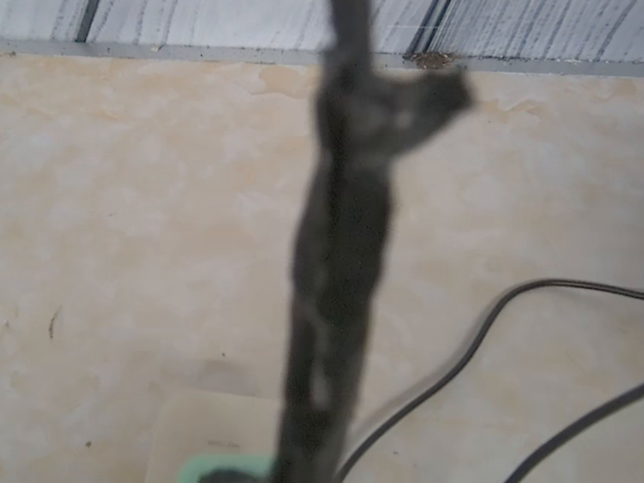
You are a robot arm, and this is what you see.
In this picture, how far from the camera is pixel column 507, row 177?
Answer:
roughly 27.4 cm
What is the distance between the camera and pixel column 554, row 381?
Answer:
roughly 21.1 cm
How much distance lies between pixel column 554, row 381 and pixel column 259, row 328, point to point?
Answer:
roughly 11.4 cm
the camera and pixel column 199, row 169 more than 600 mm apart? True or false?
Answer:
false
